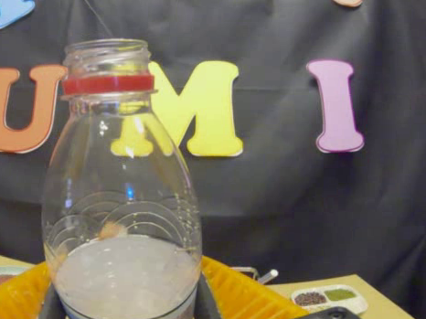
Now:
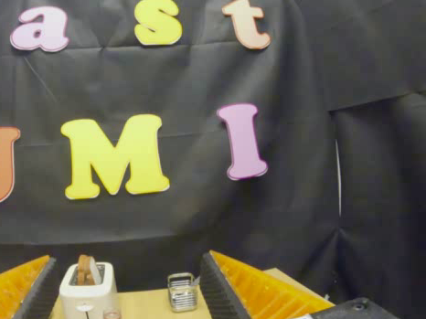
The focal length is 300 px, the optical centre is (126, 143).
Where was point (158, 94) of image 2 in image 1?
[235, 41]
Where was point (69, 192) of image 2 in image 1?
[116, 146]
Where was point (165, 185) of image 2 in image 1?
[237, 148]
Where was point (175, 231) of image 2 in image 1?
[245, 211]
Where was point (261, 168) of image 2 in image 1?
[357, 142]
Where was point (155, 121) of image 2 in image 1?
[231, 69]
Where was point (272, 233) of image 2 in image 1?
[358, 230]
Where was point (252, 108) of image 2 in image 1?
[348, 67]
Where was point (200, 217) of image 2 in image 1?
[277, 196]
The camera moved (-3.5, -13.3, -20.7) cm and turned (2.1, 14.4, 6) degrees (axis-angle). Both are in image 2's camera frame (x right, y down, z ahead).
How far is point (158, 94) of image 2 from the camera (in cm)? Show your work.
Same point in image 1: (235, 41)
Lens distortion: too large to triangulate
Depth by eye ≈ 104.8 cm
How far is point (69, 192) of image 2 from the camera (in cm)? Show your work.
Same point in image 1: (116, 146)
Lens distortion: too large to triangulate
Depth by eye ≈ 95.1 cm
